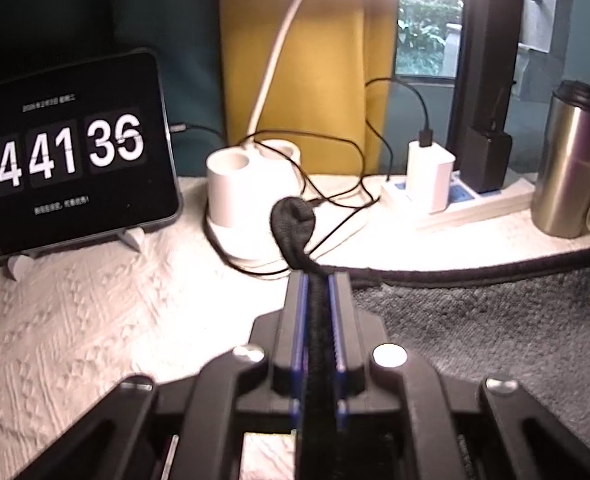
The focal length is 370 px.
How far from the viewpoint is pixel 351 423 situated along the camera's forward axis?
0.07m

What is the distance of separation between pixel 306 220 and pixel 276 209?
1.4 centimetres

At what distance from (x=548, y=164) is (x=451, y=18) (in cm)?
220.6

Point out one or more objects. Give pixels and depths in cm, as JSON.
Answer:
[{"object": "dark grey towel", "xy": [555, 333], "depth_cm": 11.6}, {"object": "tablet clock", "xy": [66, 167], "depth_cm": 29.9}, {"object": "lit white desk lamp", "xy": [258, 191], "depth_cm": 32.3}, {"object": "white textured tablecloth", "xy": [51, 357], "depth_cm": 22.2}]

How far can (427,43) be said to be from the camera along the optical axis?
80.53 inches

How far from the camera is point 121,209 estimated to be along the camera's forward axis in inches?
12.81

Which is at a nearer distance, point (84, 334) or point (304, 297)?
point (304, 297)

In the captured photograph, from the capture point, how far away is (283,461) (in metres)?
0.18

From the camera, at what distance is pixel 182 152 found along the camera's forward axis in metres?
0.39

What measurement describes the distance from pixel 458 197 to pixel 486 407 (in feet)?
1.08

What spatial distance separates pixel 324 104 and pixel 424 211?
14.3cm

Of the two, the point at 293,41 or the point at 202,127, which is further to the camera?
the point at 202,127

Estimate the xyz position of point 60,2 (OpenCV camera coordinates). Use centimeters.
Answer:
(-24.7, -23.0, 25.4)

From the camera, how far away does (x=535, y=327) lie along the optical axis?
117mm

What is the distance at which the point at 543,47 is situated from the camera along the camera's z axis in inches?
62.19

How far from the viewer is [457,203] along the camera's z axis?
0.35m

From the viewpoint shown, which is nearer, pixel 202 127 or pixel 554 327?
pixel 554 327

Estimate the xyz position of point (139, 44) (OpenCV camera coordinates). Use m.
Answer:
(-0.164, -0.194, 0.309)
